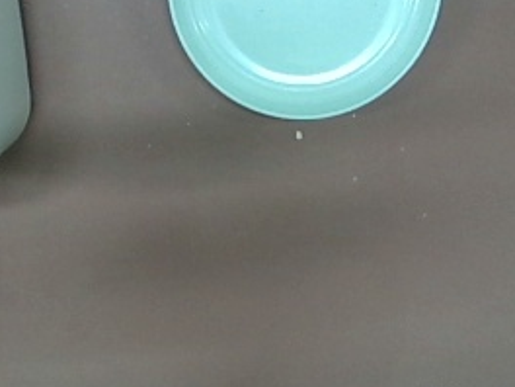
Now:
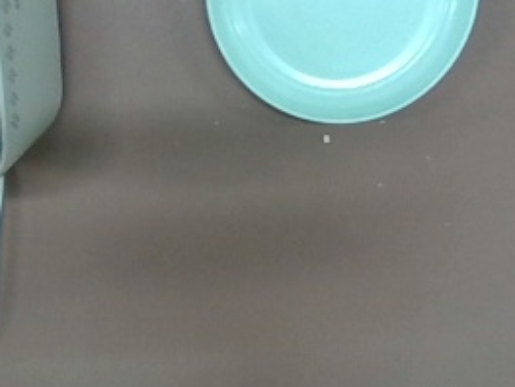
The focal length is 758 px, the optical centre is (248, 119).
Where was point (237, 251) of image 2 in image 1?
[215, 251]
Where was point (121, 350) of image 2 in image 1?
[106, 355]
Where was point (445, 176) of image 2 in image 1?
[421, 167]
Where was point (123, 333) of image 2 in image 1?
[107, 337]
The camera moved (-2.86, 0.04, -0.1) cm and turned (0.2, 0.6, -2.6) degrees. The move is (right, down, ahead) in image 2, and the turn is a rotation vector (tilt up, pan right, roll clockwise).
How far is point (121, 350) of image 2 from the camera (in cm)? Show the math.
Match in image 1: (106, 355)
Lens distortion: small
With the camera's turn undone = (106, 355) rotated by (-0.2, -0.6, 2.6) degrees = (87, 352)
Parallax in x = 87 - 121 = -34 px
Pixels from centre = 87 - 248 = -161 px
Depth = (focal length · move right - pixels from centre · move ahead) / parallax = (758 · (-2.86) - (-161) · (-0.1)) / (-34) = (-2167.88 - 16.1) / (-34) = -2183.98 / (-34) = 64.2 cm
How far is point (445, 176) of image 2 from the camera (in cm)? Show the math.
Match in image 1: (421, 167)
Lens distortion: small
With the camera's turn undone = (421, 167) rotated by (-0.2, -0.6, 2.6) degrees = (410, 177)
Parallax in x = 410 - 445 = -35 px
Pixels from centre = 410 - 248 = 162 px
Depth = (focal length · move right - pixels from centre · move ahead) / parallax = (758 · (-2.86) - 162 · (-0.1)) / (-35) = (-2167.88 - (-16.2)) / (-35) = -2151.68 / (-35) = 61.5 cm
